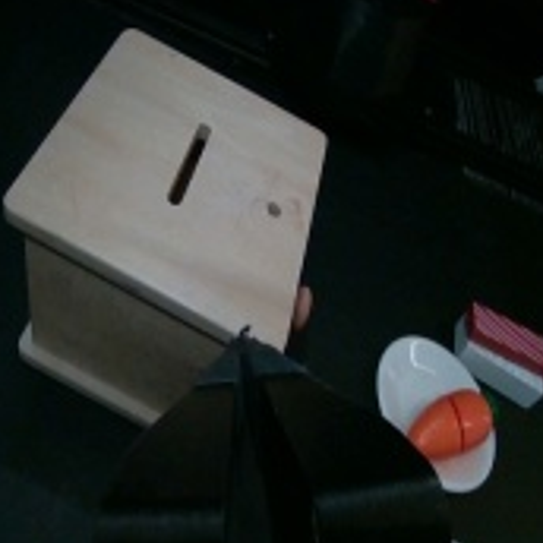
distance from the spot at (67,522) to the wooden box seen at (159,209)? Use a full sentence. From the spot at (67,522) to the wooden box seen at (159,209) it is 14.3 cm.
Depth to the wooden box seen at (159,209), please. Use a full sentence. The z-distance from the camera to the wooden box seen at (159,209) is 25.7 cm.
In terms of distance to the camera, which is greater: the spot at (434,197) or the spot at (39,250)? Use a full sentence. Between the spot at (434,197) and the spot at (39,250), the one lying at greater depth is the spot at (434,197).
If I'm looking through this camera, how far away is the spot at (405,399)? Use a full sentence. From where the picture was taken, the spot at (405,399) is about 38.9 cm away.
